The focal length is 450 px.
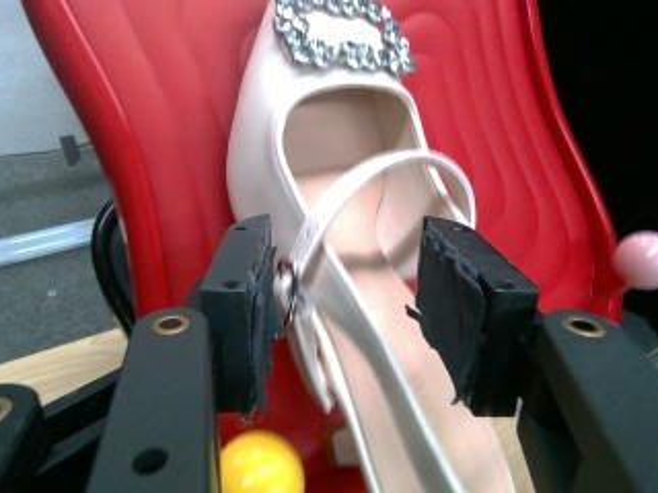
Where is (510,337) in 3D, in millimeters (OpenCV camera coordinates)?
(31, 16, 79)

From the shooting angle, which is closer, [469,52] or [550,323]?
[550,323]

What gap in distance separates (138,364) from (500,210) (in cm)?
24.1

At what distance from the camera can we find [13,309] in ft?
3.616

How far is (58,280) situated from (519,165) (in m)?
1.255

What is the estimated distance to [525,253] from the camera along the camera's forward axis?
268 mm

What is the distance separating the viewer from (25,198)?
1.300 meters

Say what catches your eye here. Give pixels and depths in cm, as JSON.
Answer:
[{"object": "sloped red shelf", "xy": [504, 134], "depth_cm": 27.3}]

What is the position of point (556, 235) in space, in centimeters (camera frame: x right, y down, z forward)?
(13.9, -0.7, 28.1)

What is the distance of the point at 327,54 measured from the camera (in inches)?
6.67

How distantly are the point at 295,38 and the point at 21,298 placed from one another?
126.5cm

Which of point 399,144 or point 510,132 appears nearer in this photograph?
point 399,144

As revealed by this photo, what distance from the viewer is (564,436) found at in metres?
0.070

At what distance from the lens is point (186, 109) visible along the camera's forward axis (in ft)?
0.577

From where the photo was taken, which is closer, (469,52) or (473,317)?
(473,317)

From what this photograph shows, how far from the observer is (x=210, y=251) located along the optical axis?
176 mm

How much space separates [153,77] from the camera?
0.170m

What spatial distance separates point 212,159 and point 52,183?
1.451 m
